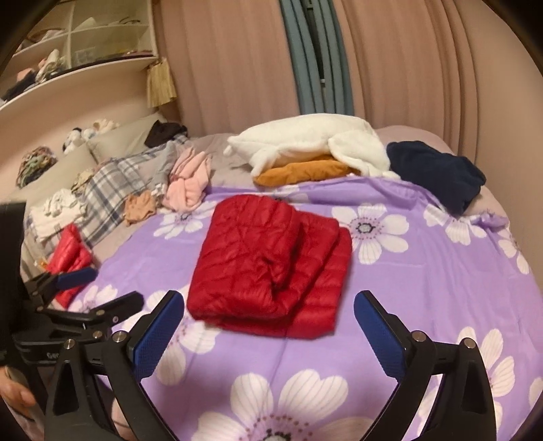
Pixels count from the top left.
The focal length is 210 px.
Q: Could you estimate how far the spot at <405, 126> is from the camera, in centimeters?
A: Roughly 95.2 cm from the viewpoint.
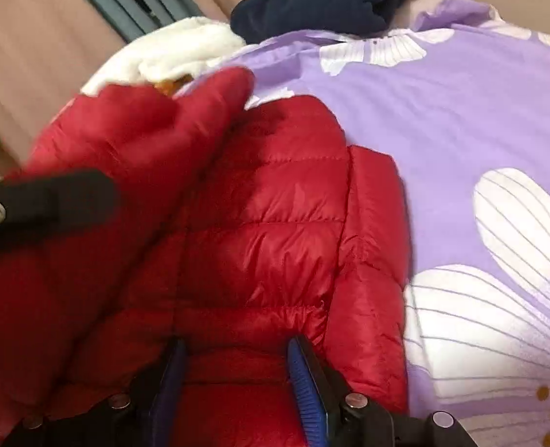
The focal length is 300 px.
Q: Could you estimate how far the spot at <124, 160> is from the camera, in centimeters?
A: Roughly 10.4 cm from the viewpoint.
